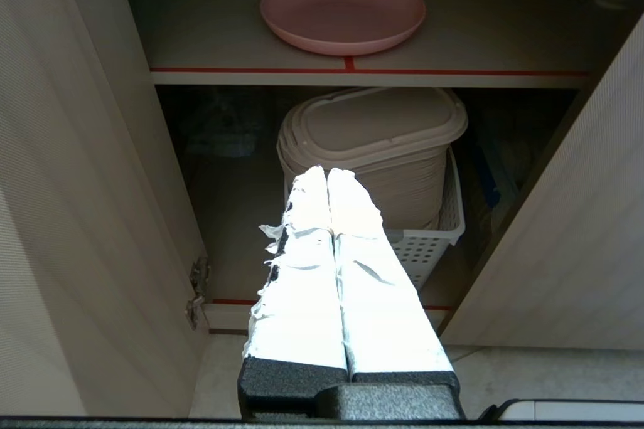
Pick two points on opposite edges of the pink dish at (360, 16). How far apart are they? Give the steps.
Actual span: about 19.3 cm
Endpoints: (263, 16), (424, 16)
Span in pixels = 424 - 263 = 161 px
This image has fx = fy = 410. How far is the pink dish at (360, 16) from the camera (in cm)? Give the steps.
Depth = focal length * actual span / span in pixels = 410 * 19.3 / 161 = 49.1 cm
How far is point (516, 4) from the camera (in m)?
0.53
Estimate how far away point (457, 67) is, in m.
0.45
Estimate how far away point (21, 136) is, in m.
0.26
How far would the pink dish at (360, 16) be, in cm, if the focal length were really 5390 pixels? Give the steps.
Depth = focal length * actual span / span in pixels = 5390 * 19.3 / 161 = 646.1 cm
